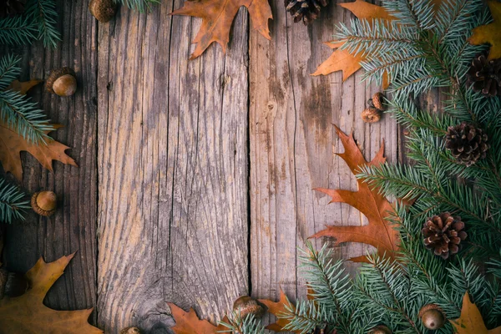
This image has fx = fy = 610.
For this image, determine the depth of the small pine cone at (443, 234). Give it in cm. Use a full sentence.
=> In this image, the depth of the small pine cone at (443, 234) is roughly 43.3 centimeters.
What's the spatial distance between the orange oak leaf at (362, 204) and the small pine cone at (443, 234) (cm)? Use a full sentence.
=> The vector from the orange oak leaf at (362, 204) to the small pine cone at (443, 234) has a length of 6.5 centimeters.
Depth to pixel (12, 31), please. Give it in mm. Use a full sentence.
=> Pixel (12, 31) has a depth from the camera of 486 millimeters.
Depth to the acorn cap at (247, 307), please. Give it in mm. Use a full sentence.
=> Measured from the camera, the acorn cap at (247, 307) is 471 millimeters away.
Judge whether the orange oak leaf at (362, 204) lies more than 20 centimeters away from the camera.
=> Yes.
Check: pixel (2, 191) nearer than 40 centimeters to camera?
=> No.
